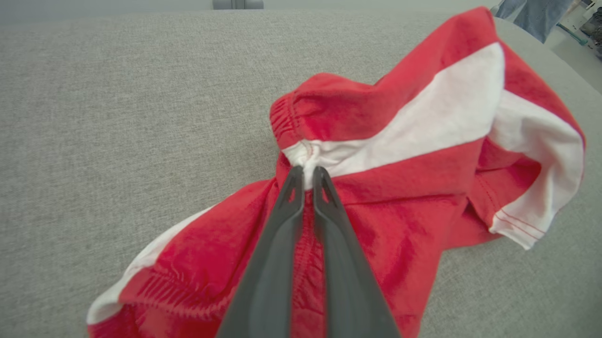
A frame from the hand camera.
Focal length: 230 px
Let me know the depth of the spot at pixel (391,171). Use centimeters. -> 10.6 centimeters
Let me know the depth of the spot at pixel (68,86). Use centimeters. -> 15.3 centimeters
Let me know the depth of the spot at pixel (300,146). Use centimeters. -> 10.4 centimeters
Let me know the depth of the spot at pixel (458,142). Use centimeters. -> 10.5 centimeters
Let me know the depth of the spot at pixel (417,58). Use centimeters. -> 10.3 centimeters
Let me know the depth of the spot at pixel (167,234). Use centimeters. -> 11.5 centimeters
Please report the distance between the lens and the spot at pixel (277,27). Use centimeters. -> 24.3 centimeters
